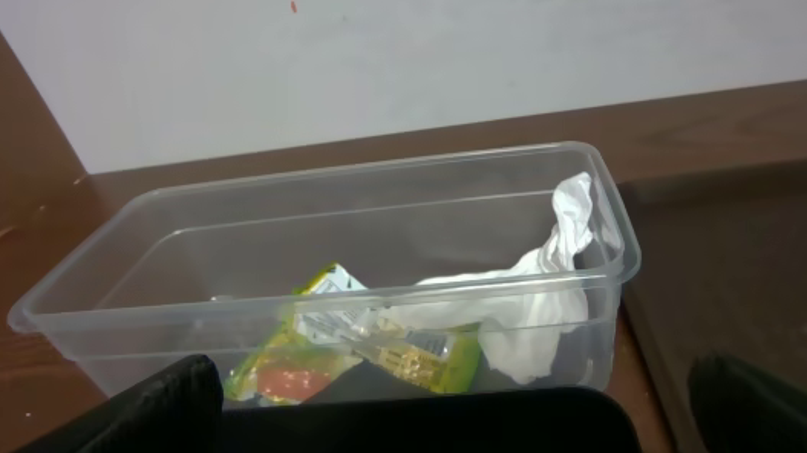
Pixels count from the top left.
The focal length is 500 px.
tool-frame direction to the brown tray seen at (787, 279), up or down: Down.
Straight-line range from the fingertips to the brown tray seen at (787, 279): 31 centimeters.
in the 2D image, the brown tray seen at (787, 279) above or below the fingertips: Above.
